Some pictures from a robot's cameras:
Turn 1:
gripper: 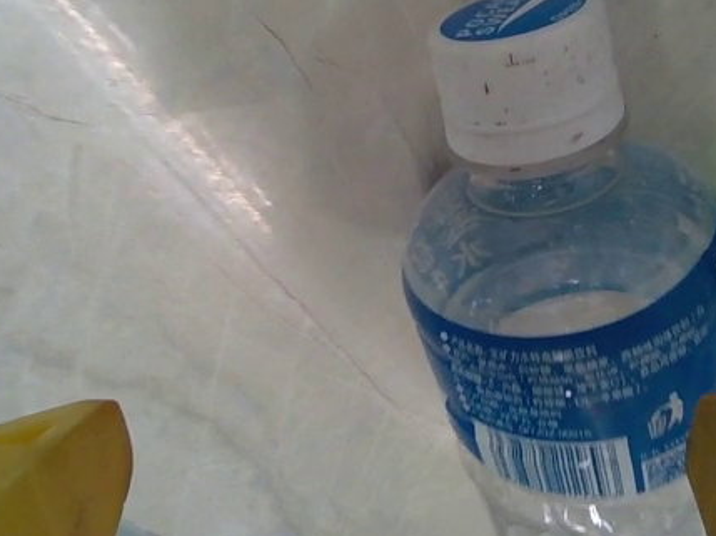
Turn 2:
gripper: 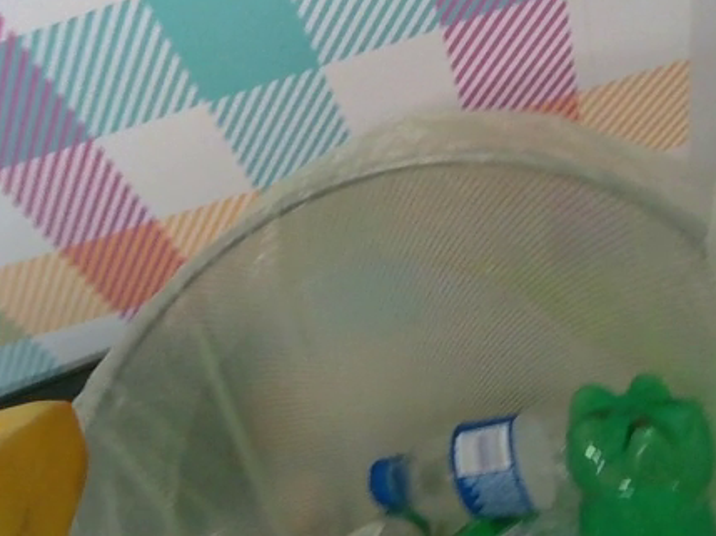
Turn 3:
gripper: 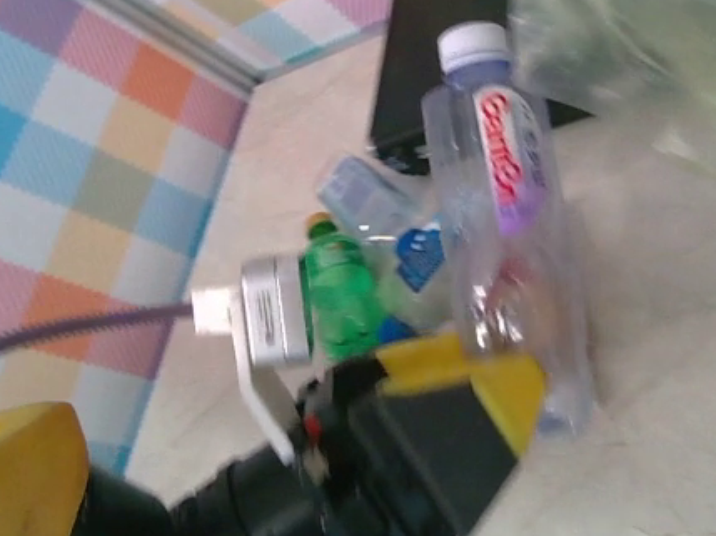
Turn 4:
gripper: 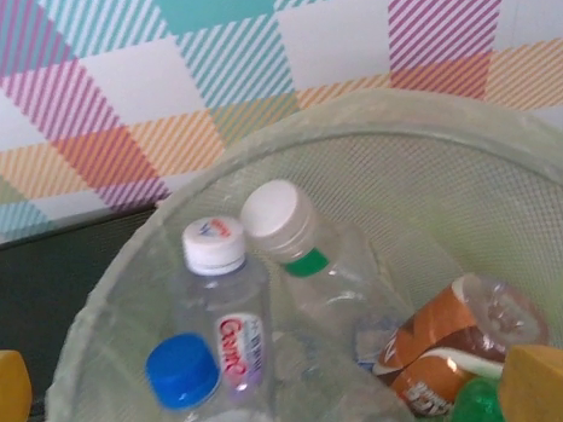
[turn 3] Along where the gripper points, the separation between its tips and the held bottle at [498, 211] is 17.2 centimetres.
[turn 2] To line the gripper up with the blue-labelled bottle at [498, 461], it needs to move 5.5 centimetres to the right.
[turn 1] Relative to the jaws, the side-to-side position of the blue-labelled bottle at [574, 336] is 2.6 centimetres to the right.
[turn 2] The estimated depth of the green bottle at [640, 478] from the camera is 26.4 centimetres.
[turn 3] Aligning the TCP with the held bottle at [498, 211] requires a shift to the right.
